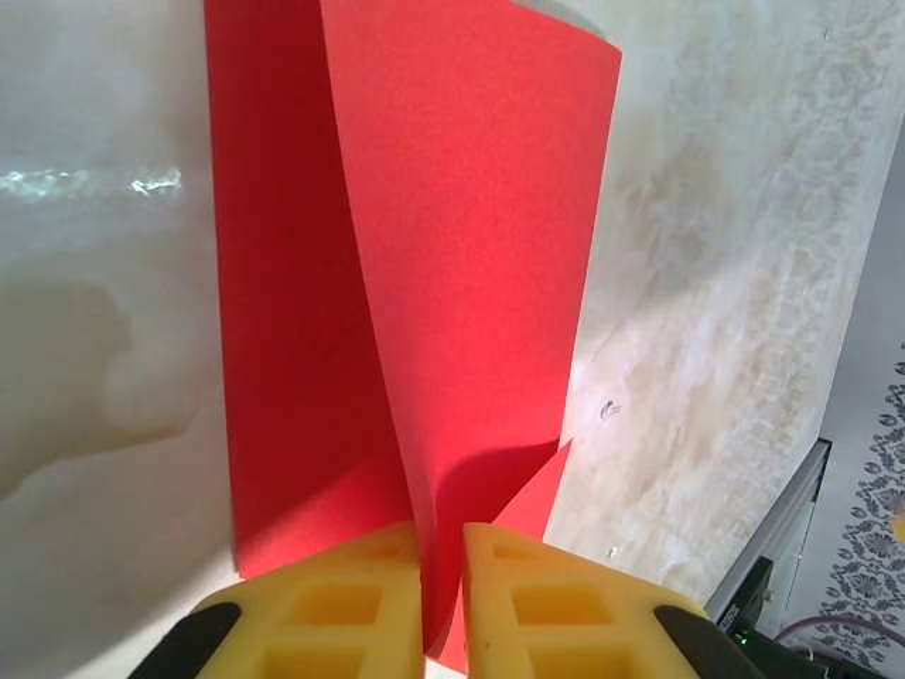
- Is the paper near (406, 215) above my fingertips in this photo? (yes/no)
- Yes
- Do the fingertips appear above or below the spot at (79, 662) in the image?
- Above
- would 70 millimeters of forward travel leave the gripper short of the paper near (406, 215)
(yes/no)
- No
